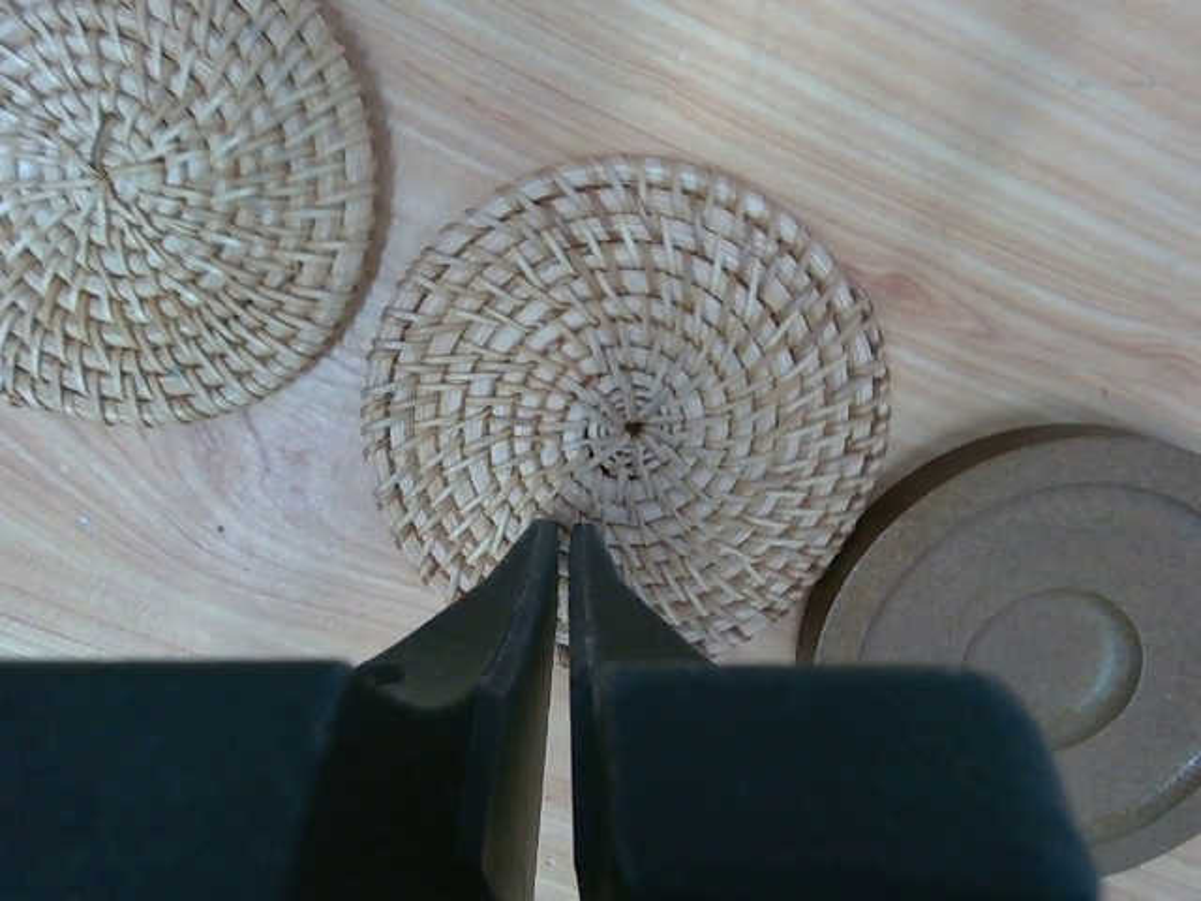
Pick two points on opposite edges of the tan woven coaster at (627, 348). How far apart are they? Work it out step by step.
Actual size ≈ 10.7 cm
Opposite edges: (377, 339), (882, 448)
Size in the image = √((882 − 377)² + (448 − 339)²) = 517 px
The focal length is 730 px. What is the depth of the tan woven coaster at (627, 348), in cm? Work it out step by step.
Depth = focal length × actual size / size in the image = 730 × 10.7 / 517 = 15.1 cm
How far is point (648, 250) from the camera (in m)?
0.143
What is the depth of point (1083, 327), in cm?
15.0
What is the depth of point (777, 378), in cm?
14.6
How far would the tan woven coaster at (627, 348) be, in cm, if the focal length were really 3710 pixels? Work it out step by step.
Depth = focal length × actual size / size in the image = 3710 × 10.7 / 517 = 76.8 cm
